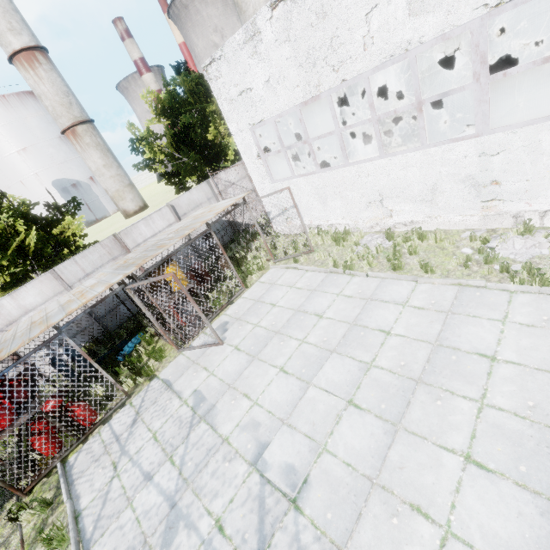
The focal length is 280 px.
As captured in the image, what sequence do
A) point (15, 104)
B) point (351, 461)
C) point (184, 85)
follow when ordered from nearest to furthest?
point (351, 461) < point (184, 85) < point (15, 104)

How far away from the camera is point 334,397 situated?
5.77m

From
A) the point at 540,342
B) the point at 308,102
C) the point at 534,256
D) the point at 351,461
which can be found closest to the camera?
the point at 351,461

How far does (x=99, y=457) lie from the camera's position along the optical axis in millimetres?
7066

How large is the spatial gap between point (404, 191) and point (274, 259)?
5.86m

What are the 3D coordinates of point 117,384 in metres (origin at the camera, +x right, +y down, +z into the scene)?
(-4.71, 3.27, 8.21)

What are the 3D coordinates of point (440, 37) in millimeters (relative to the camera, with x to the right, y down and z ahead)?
(3898, -5600, 6480)

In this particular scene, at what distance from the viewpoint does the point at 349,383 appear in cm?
591

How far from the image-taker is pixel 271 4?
325 inches

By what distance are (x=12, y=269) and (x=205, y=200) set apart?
9.19m

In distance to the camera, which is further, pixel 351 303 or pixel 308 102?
pixel 308 102

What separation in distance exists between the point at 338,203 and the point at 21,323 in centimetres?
1214

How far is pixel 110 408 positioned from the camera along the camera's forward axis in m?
8.50

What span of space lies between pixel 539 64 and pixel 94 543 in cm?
1326

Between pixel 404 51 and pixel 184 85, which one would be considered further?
pixel 184 85

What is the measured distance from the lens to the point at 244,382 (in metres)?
7.16

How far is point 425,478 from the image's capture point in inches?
163

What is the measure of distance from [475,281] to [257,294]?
268 inches

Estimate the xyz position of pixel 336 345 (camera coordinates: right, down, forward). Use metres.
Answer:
(1.55, 1.77, 6.96)

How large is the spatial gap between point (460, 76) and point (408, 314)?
1064cm

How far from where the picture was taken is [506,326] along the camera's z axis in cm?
554

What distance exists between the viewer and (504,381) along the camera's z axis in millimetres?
4777

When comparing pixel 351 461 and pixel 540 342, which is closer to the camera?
pixel 351 461
